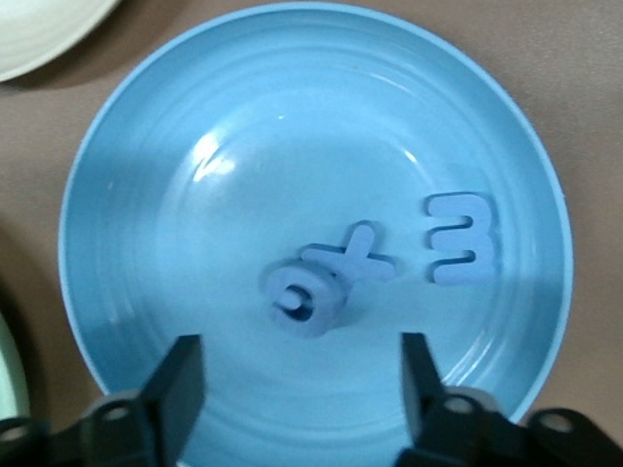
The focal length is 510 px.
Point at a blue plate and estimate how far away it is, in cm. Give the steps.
Pixel: (175, 140)
Opposite edges: (58, 242), (572, 242)
Apparent size = 572 - 58 = 514 px
Actual size ≈ 19.6 cm
Depth = focal length · actual size / apparent size = 510 · 19.6 / 514 = 19.4 cm
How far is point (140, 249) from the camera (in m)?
0.221
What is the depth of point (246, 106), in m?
0.213
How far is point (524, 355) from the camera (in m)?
0.193
